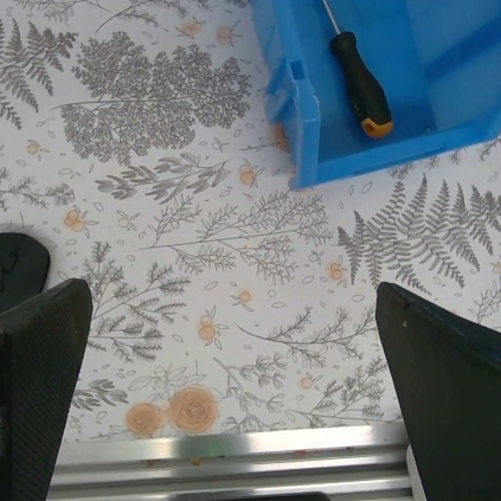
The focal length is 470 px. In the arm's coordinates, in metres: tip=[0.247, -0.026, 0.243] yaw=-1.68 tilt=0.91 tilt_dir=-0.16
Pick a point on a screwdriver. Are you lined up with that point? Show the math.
Screwdriver: at (367, 100)
Where the gripper would land if lowered straight down: (216, 264)
Gap right in the picture ≈ 0.116 m
Gap up in the picture ≈ 0.130 m
Picture right, in the arm's axes = (cos(yaw), sin(yaw)) = (cos(-1.68), sin(-1.68)) = (-0.109, -0.994)
Picture up, in the arm's axes = (-sin(yaw), cos(yaw)) = (0.994, -0.109)
Move = gap right × picture right + gap up × picture up = 0.116 × (-0.109, -0.994) + 0.130 × (0.994, -0.109) = (0.117, -0.129) m
Goal = tip + move = (0.247, -0.026) + (0.117, -0.129) = (0.364, -0.155) m
Length of the move = √(0.117² + (-0.129)²) = 0.174 m
Lined up (within 0.02 m)? 0.174 ≥ 0.02, so no
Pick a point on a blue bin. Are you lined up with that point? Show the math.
Blue bin: at (438, 18)
Where the gripper would land if lowered straight down: (216, 264)
Gap right in the picture ≈ 0.170 m
Gap up in the picture ≈ 0.193 m
Picture right, in the arm's axes = (cos(yaw), sin(yaw)) = (cos(-1.68), sin(-1.68)) = (-0.109, -0.994)
Picture up, in the arm's axes = (-sin(yaw), cos(yaw)) = (0.994, -0.109)
Move = gap right × picture right + gap up × picture up = 0.170 × (-0.109, -0.994) + 0.193 × (0.994, -0.109) = (0.173, -0.190) m
Goal = tip + move = (0.247, -0.026) + (0.173, -0.190) = (0.420, -0.216) m
Length of the move = √(0.173² + (-0.190)²) = 0.257 m
Lined up (within 0.02 m)? 0.257 ≥ 0.02, so no
